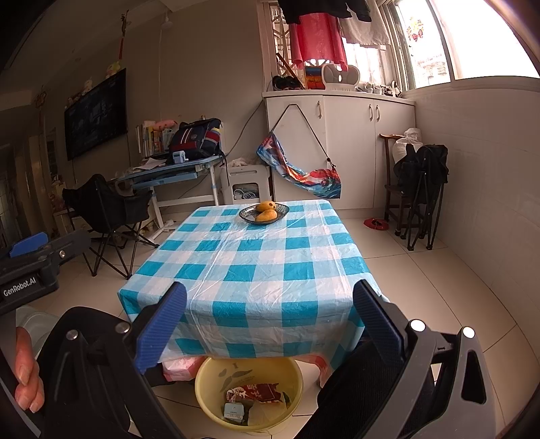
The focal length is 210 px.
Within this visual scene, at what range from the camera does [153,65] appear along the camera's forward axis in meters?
1.234

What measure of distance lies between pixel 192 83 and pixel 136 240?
1333 millimetres

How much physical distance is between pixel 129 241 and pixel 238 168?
1.162m

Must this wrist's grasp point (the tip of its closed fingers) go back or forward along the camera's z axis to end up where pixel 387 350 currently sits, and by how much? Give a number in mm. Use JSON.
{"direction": "back", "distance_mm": 64}

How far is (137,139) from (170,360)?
1.704 meters

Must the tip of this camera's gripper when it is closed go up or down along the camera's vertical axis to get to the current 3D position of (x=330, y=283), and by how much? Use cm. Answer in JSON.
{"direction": "down", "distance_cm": 5.8}

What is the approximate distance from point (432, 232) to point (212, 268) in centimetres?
138.4

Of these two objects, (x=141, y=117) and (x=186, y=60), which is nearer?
(x=186, y=60)

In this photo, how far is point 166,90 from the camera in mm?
1365

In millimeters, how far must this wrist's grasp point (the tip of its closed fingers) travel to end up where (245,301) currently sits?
198

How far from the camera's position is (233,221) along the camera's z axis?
24.66 inches

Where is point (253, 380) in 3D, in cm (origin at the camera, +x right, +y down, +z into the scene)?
(-4.5, 43.7, 47.0)

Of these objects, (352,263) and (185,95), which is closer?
(352,263)

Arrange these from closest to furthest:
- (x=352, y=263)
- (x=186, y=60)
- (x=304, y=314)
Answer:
(x=304, y=314) → (x=352, y=263) → (x=186, y=60)

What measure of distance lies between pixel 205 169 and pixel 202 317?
1.276 m

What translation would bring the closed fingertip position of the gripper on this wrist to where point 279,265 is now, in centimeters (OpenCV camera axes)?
(1.8, 3.9, 26.7)

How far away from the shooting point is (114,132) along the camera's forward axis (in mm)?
1459

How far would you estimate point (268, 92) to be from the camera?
120.7cm

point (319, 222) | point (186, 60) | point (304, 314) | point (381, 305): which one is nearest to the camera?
point (381, 305)

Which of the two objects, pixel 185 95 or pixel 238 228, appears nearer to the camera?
pixel 238 228

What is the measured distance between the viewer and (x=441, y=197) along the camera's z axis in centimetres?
90.0

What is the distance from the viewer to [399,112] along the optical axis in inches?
46.65

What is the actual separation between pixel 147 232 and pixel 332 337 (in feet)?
5.962

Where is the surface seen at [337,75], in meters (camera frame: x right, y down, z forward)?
(0.561, -1.251, 1.317)

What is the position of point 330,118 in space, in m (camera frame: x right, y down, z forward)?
(0.425, -0.749, 1.264)

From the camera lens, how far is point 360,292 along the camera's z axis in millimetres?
99

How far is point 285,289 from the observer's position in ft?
1.063
